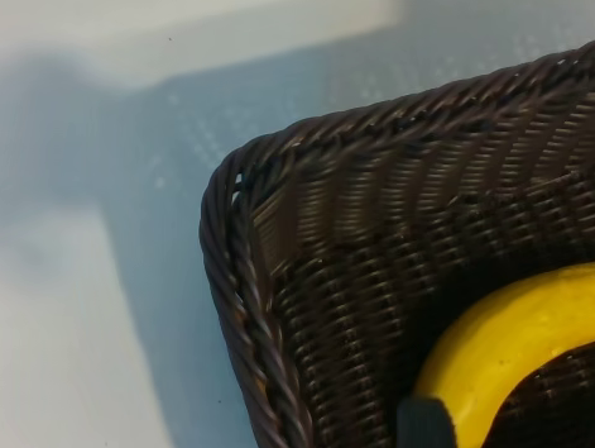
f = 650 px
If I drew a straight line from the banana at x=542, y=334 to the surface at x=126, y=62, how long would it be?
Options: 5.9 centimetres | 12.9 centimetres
12.9 centimetres
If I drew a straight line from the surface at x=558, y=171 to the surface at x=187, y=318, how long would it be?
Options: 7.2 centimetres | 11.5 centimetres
11.5 centimetres
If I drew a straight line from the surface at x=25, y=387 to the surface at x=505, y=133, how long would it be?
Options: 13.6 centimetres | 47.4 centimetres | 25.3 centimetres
13.6 centimetres
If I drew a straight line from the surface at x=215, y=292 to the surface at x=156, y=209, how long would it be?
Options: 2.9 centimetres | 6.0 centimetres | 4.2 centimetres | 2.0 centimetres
4.2 centimetres
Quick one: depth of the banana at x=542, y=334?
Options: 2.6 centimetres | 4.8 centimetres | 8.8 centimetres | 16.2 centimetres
16.2 centimetres
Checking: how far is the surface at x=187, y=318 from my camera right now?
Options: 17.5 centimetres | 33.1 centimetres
17.5 centimetres
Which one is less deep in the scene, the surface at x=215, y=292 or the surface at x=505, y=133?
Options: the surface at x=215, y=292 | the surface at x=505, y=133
the surface at x=215, y=292
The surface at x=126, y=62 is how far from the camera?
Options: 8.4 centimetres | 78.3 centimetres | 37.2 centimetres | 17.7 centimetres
17.7 centimetres
